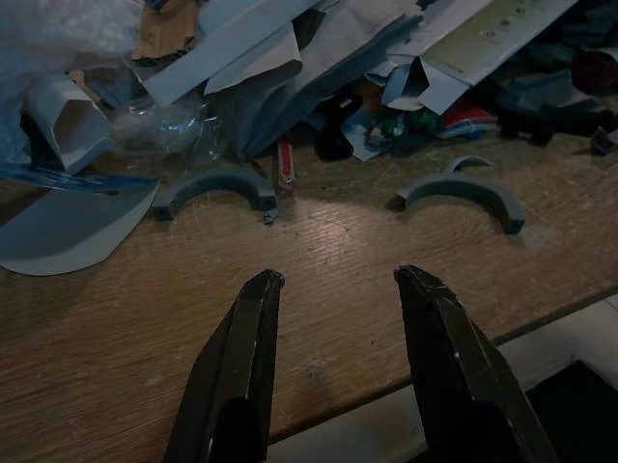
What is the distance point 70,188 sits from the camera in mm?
189

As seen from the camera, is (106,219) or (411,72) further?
(411,72)

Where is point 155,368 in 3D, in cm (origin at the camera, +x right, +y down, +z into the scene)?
(-5.8, 5.1, 14.5)

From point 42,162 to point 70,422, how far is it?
0.15 meters

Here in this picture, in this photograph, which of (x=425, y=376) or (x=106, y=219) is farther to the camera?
(x=106, y=219)

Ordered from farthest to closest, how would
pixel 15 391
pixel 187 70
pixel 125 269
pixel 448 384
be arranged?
pixel 187 70, pixel 125 269, pixel 15 391, pixel 448 384

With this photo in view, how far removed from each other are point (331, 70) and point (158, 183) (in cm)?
11.7

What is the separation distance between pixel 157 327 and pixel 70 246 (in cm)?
7.2

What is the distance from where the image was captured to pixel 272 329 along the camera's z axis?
0.09m

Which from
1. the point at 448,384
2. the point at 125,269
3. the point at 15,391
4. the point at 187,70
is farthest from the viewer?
the point at 187,70

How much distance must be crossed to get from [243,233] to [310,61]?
0.11 meters

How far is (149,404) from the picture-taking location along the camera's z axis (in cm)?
13.8

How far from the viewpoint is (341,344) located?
150 mm

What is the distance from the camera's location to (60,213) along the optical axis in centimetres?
20.8

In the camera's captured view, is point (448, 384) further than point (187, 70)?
No

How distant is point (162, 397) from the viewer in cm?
13.9

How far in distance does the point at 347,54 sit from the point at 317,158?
0.06 metres

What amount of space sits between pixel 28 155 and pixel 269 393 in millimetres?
223

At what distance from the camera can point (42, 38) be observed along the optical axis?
218mm

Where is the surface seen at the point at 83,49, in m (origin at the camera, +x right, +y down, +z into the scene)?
(-0.141, -0.111, 0.240)

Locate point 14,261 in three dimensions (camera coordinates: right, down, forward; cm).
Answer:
(-14.0, 1.5, 18.3)

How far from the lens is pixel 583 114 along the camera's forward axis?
261 millimetres

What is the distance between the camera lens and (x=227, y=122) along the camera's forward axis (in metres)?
0.23
